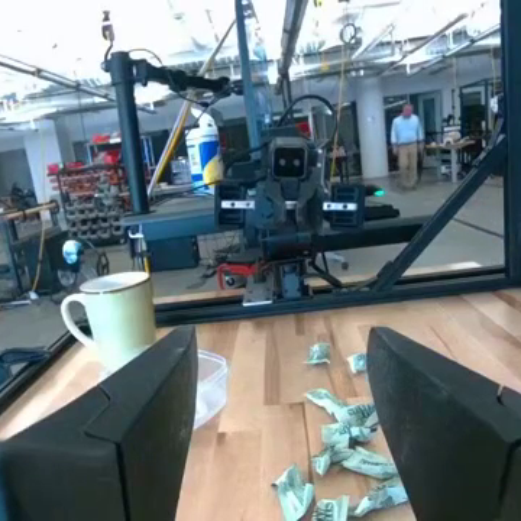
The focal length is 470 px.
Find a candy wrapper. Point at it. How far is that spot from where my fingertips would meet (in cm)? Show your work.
Where the fingertips would meet: at (285, 347), depth ≈ 11.0 cm
Candy wrapper: at (293, 491), depth ≈ 30.3 cm
Ahead = object depth - fingertip depth = 30.3 - 11.0 = 19.3 cm
Right of the fingertips ≈ 2.3 cm
Down from the fingertips ≈ 12.8 cm
Total distance = √(ahead² + right² + down²) = √(19.3² + 2.3² + 12.8²) = 23.3 cm
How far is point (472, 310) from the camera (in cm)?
49.7
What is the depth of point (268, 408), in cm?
39.5
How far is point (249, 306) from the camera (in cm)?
59.1
